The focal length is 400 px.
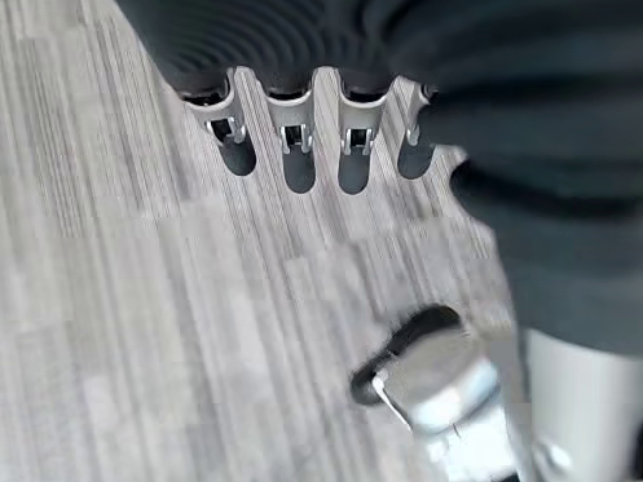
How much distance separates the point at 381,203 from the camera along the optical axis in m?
0.594

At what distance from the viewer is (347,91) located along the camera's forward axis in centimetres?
12.9

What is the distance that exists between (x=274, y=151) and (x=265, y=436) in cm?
39.9

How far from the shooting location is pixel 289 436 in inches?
21.64

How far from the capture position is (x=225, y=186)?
0.597 m

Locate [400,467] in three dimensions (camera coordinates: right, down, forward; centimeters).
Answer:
(10.6, 30.4, 54.4)

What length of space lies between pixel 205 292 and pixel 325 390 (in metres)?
0.216

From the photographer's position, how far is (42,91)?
0.618 m

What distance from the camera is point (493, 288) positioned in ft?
1.889

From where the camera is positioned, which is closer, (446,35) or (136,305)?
(446,35)

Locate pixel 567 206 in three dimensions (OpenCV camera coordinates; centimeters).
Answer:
(4.0, -0.6, 6.4)

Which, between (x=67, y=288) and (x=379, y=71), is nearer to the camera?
(x=379, y=71)

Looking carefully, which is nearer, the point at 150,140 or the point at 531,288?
the point at 531,288

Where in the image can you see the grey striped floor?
[66, 295]

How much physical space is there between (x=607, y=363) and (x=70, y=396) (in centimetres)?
64.3

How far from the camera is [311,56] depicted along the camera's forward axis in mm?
87

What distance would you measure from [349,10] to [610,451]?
10.9cm

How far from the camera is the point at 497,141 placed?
0.066 metres
